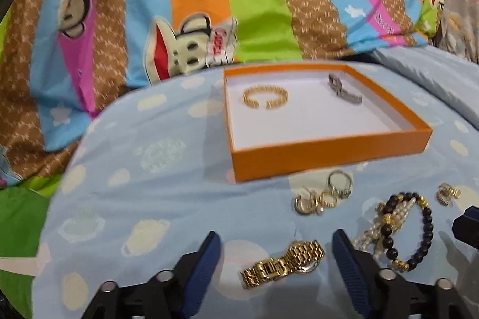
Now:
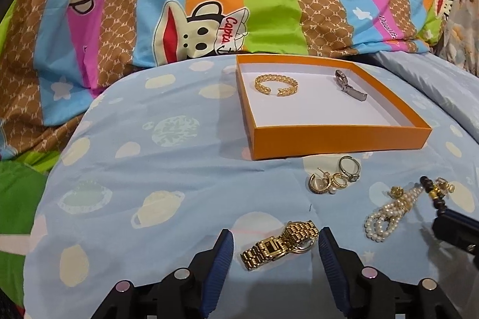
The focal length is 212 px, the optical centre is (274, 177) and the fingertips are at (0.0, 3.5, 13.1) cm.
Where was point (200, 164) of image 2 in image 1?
[184, 190]
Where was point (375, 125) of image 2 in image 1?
[369, 134]
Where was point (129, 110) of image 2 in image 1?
[121, 136]
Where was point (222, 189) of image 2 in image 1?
[205, 216]
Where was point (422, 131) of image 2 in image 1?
[422, 133]
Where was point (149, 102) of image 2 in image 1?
[139, 126]
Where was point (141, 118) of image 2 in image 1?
[132, 143]
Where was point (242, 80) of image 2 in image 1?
[227, 96]
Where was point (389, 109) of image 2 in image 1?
[386, 111]
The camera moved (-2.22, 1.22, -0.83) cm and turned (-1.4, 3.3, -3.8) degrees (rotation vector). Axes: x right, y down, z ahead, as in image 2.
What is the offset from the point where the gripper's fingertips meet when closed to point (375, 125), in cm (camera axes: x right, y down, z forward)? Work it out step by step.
Same point in image 1: (369, 134)
Lens distortion: too large to triangulate
Estimated depth ≈ 17.3 cm
Right of the camera ≈ 9.2 cm
Down from the camera ≈ -4.7 cm
Offset = (right, down, depth) - fingertips = (9.2, -4.7, 17.3) - (0.0, 3.5, 13.1) = (9.2, -8.2, 4.2) cm
Between the fingers? no
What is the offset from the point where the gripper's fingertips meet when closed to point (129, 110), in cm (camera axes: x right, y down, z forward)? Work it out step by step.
Same point in image 1: (121, 136)
Lens distortion: too large to triangulate
Estimated depth ≈ 21.7 cm
Right of the camera ≈ -18.7 cm
Down from the camera ≈ -8.6 cm
Offset = (right, down, depth) - fingertips = (-18.7, -8.6, 21.7) - (0.0, 3.5, 13.1) = (-18.7, -12.1, 8.6) cm
Between the fingers? no
